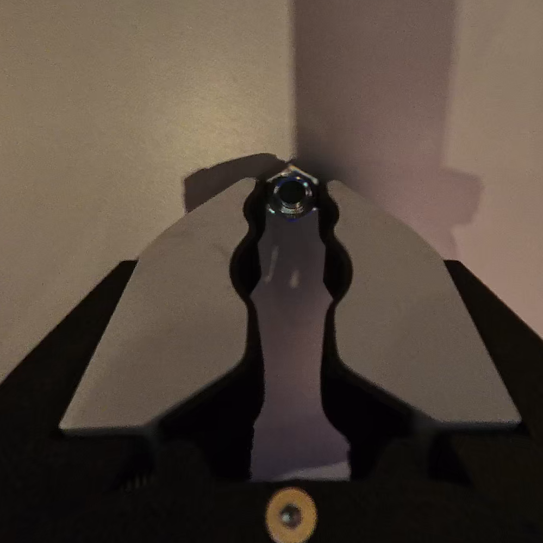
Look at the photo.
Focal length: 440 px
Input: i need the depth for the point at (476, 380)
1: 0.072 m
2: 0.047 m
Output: 1
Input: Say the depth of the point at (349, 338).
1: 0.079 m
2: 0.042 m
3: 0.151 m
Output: 1
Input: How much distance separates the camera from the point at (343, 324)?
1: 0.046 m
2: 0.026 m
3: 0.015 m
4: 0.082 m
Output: 4
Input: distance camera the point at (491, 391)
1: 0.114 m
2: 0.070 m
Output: 2
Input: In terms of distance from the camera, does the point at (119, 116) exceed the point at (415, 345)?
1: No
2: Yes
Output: 2
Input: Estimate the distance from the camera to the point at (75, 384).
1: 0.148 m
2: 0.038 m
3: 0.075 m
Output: 3
